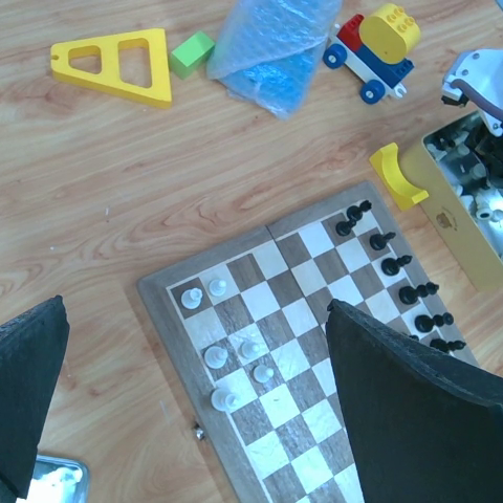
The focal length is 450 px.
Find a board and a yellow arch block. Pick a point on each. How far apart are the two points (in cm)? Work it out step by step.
Board: pixel (292, 266), depth ~ 45.2 cm
Yellow arch block: pixel (407, 194), depth ~ 52.1 cm
Gap in the image plane ~ 16.8 cm
Depth gap = 52.1 - 45.2 = 6.9 cm
Distance = sqrt(gap in the image plane**2 + depth gap**2) = sqrt(16.8**2 + 6.9**2) = 18.2 cm
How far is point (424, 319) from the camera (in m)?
0.463
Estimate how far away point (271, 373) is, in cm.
41.1
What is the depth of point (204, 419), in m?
0.393
